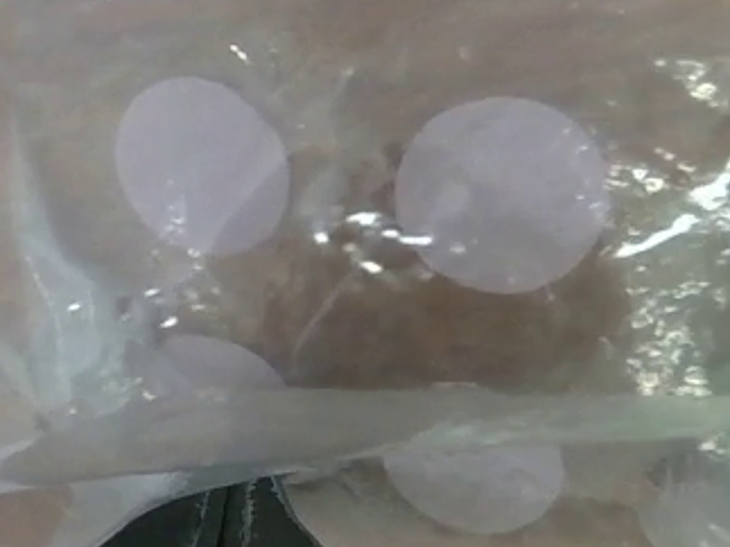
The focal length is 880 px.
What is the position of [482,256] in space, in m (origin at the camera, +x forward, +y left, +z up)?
(0.116, -0.015, 0.002)

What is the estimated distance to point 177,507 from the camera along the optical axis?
0.10 meters

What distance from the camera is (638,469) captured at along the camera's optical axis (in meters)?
0.13

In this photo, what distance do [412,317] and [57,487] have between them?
0.07 meters

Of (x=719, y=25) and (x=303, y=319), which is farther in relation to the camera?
(x=303, y=319)

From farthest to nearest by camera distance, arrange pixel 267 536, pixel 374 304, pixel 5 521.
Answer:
pixel 5 521, pixel 374 304, pixel 267 536

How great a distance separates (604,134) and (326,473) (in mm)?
62

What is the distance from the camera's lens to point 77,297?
134 millimetres

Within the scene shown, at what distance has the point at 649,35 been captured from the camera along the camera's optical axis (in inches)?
4.01

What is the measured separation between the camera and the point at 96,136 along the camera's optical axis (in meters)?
0.12

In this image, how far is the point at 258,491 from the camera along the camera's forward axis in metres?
0.11

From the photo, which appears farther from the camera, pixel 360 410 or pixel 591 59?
pixel 360 410

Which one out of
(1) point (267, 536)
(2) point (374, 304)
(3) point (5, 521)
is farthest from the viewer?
(3) point (5, 521)

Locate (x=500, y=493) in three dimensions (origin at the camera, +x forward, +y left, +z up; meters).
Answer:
(0.132, -0.020, -0.033)

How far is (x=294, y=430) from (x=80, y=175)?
1.93 inches

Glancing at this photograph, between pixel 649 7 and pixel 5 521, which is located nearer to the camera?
pixel 649 7

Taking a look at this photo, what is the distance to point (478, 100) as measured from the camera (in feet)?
0.36

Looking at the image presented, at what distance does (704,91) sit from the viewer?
103 millimetres

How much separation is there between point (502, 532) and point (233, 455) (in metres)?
0.04

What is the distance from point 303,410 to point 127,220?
0.04 metres

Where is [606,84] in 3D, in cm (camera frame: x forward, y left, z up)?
(10.5, -2.8, 2.2)

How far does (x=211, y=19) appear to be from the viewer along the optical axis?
0.366 ft

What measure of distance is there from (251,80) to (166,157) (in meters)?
0.02
